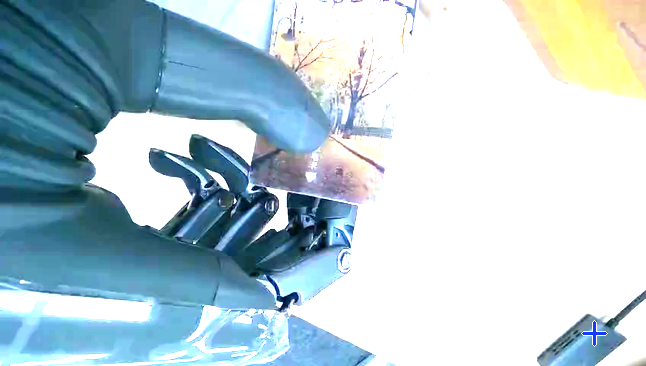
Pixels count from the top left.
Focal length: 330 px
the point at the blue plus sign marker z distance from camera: 0.31 m
